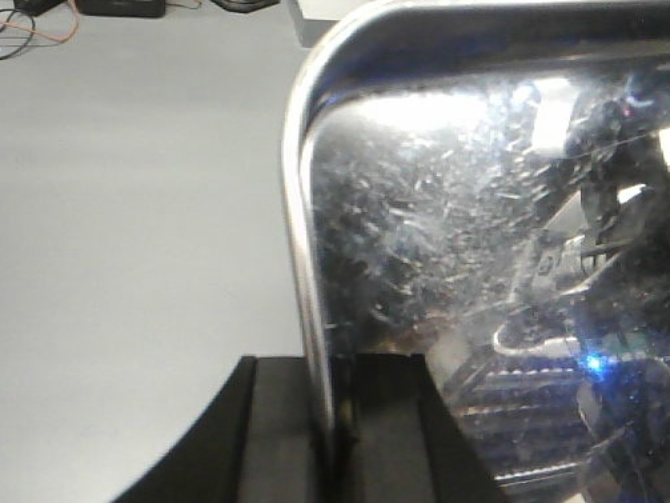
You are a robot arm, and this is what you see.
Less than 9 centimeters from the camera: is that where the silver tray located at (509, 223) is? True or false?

False

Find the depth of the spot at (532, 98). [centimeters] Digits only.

17.4

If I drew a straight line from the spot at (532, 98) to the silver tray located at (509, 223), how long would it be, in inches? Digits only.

1.4

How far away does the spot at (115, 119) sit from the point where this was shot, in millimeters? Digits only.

1566

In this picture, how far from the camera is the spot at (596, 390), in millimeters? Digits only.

194

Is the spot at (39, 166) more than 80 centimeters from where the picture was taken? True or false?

True

